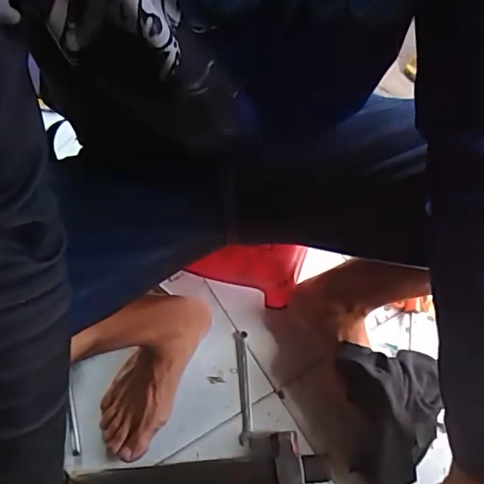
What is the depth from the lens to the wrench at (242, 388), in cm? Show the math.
Edges: (238, 330), (245, 446)
Actual size across the line of sight ≈ 15.4 cm
Size in the image = √((245 − 238)² + (446 − 330)²) = 116 px
Focal length ≈ 500 px
Depth = focal length × actual size / size in the image = 500 × 15.4 / 116 = 66.4 cm
